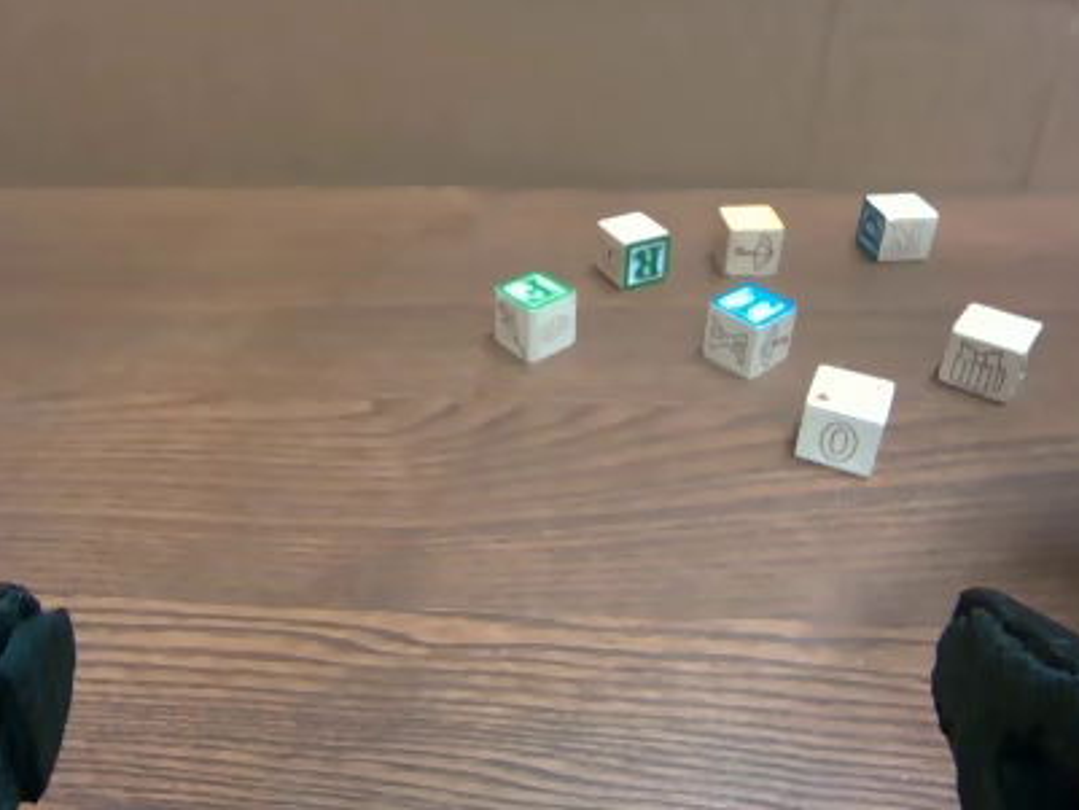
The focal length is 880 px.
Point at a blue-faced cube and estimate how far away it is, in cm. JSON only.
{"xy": [752, 313], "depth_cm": 40.3}
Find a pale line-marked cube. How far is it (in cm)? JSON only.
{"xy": [848, 405], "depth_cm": 34.5}
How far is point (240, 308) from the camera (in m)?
0.484
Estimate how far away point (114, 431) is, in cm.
39.2
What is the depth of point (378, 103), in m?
0.607
